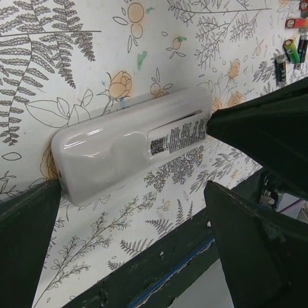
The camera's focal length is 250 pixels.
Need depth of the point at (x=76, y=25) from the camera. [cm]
Close to 12.8 centimeters.
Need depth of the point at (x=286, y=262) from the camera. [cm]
Close to 7.3 centimeters.
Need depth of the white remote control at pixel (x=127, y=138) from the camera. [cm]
Close to 14.9 centimeters.
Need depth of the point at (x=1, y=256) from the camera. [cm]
Close to 8.1 centimeters.
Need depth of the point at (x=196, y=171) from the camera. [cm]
Close to 26.1 centimeters.
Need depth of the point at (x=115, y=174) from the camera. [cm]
Close to 15.2 centimeters.
